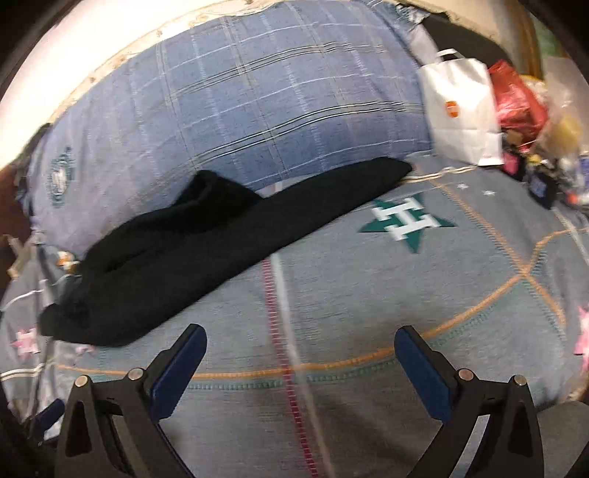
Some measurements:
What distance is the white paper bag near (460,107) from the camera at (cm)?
25.6 cm.

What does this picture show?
A dark piece of fabric lies stretched across a grey patterned cloth surface, with a blue plaid cushion-like object and some bags behind it and two gripper fingers in the foreground.

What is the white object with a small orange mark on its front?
A white bag

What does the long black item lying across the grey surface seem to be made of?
It seems to be made of soft fabric.

